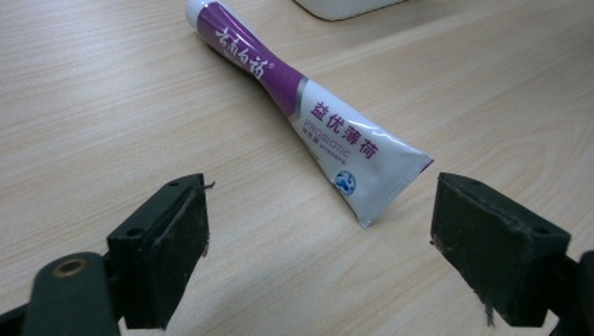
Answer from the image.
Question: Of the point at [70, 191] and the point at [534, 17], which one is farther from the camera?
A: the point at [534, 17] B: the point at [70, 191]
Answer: A

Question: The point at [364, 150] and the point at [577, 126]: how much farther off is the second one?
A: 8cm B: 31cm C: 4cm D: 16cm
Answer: A

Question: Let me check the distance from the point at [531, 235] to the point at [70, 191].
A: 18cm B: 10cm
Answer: A

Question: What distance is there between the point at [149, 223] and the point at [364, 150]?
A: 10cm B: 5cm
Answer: A

